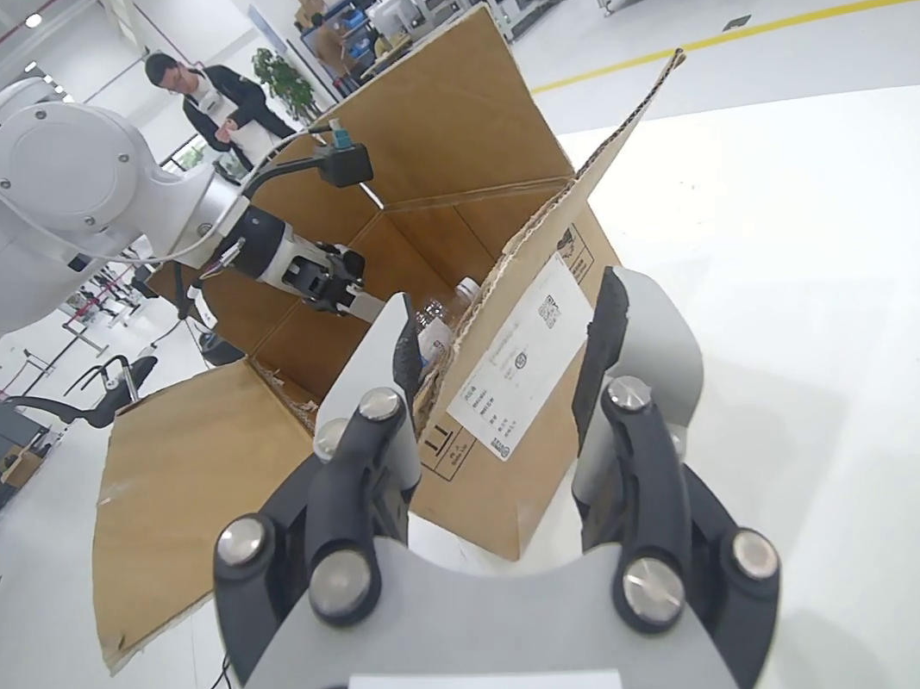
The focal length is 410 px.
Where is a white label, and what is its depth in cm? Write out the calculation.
Location: (535, 346)
Edges: (476, 436), (577, 283)
Apparent size = √((577 - 476)² + (436 - 283)²) = 183 px
Actual size ≈ 11.5 cm
Depth = focal length · actual size / apparent size = 410 · 11.5 / 183 = 25.8 cm
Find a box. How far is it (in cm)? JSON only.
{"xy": [447, 201], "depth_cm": 38.0}
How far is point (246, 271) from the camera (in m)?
0.334
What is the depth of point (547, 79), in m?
3.214
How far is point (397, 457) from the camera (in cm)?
8.4
